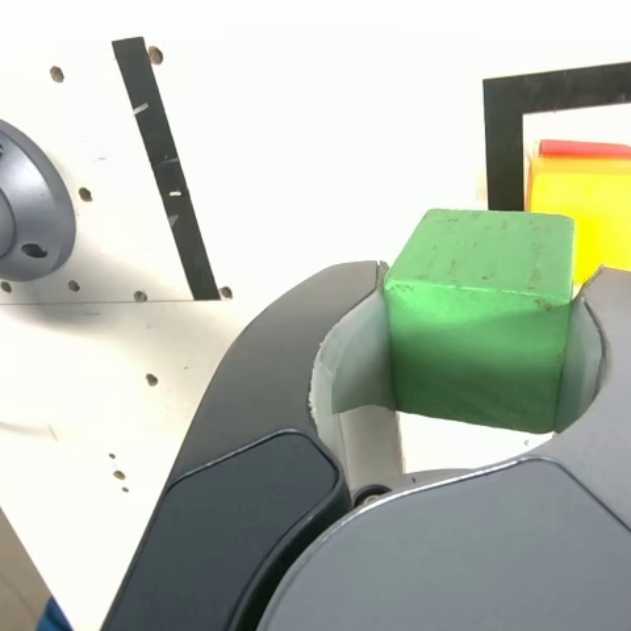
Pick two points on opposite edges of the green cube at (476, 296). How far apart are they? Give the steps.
Actual size ≈ 4.9 cm
Opposite edges: (461, 420), (487, 211)
Size in the image = √((487 - 461)² + (420 - 211)²) = 211 px
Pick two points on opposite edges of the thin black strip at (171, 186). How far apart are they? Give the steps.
Actual size ≈ 14.9 cm
Opposite edges: (127, 40), (205, 299)
Size in the image = √((205 - 127)² + (299 - 40)²) = 270 px
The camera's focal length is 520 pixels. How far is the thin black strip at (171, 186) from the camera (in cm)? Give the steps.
Distance = focal length × actual size / size in the image = 520 × 14.9 / 270 = 28.7 cm
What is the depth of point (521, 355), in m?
0.10
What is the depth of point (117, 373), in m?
0.38
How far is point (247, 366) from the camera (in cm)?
8.7
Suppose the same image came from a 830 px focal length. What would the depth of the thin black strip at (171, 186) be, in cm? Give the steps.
Distance = focal length × actual size / size in the image = 830 × 14.9 / 270 = 45.8 cm
